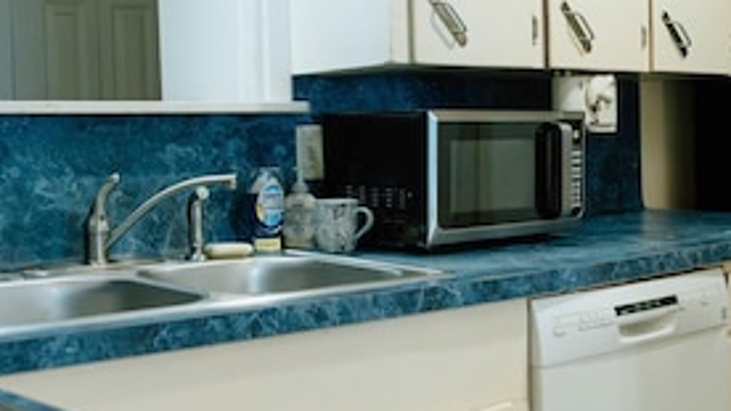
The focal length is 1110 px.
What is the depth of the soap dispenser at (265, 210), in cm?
226.6
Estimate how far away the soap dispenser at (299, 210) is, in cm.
224.0
